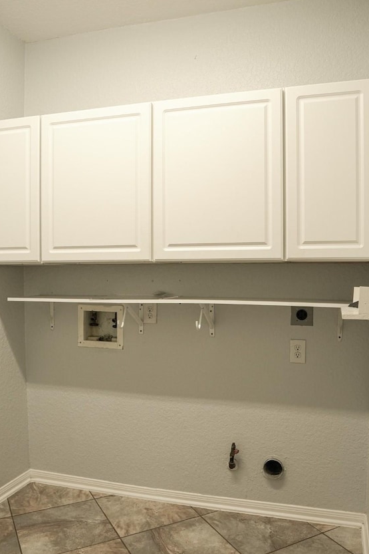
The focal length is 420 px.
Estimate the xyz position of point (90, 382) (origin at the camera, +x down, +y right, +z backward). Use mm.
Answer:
(629, -561, -2510)

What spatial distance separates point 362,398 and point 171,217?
1.30 meters

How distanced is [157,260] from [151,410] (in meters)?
0.91

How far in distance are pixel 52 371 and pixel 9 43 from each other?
195 cm

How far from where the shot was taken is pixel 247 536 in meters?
2.00

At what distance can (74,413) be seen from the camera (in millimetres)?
2537

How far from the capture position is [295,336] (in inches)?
85.8

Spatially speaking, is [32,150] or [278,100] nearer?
[278,100]

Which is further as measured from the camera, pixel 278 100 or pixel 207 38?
pixel 207 38

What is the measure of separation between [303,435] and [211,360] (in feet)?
1.99

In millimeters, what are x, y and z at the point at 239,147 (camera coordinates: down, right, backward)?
(-574, 243, -1896)

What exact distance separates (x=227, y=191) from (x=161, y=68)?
953 millimetres

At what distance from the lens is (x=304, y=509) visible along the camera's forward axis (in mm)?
2138

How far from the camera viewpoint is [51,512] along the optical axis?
2.25m

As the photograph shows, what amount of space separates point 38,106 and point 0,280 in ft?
3.54

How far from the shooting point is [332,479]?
2.11 meters

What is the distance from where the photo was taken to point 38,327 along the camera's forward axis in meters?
2.62

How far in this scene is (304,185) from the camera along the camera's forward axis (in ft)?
5.94

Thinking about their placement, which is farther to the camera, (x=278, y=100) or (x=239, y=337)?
(x=239, y=337)

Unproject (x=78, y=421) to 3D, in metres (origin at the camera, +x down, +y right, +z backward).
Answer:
(0.87, -0.64, -2.53)

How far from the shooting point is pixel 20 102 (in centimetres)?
260
